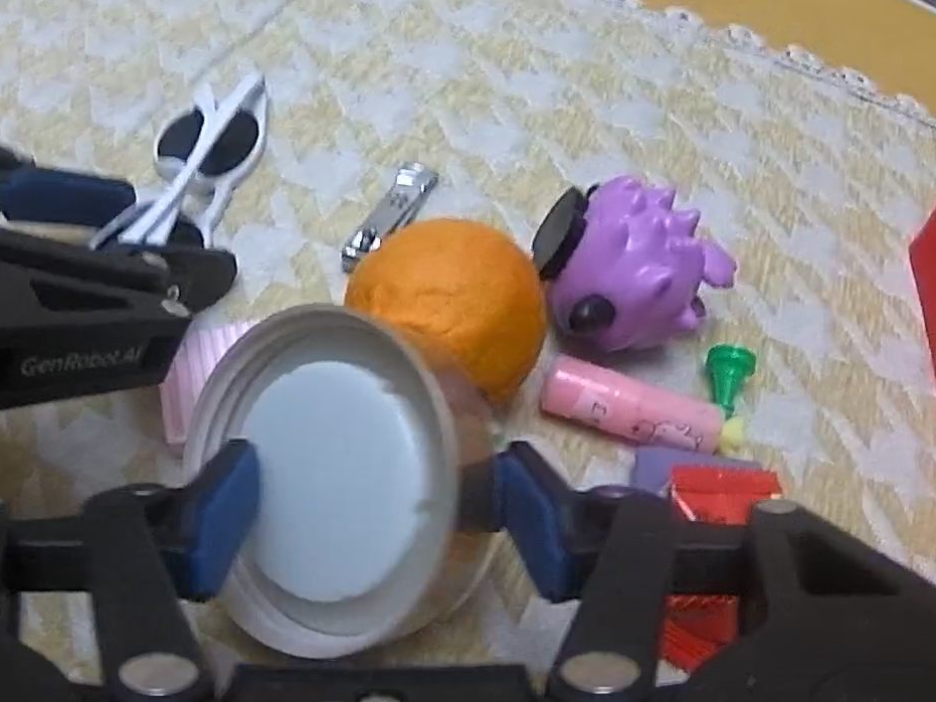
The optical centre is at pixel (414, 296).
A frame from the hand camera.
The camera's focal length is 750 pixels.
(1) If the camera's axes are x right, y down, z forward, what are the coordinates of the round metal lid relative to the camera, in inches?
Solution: (-0.4, 1.5, 5.4)
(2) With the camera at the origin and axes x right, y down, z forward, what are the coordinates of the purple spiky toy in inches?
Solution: (2.8, -0.3, 7.8)
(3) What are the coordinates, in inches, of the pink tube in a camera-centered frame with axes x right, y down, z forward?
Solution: (2.7, 1.4, 7.8)
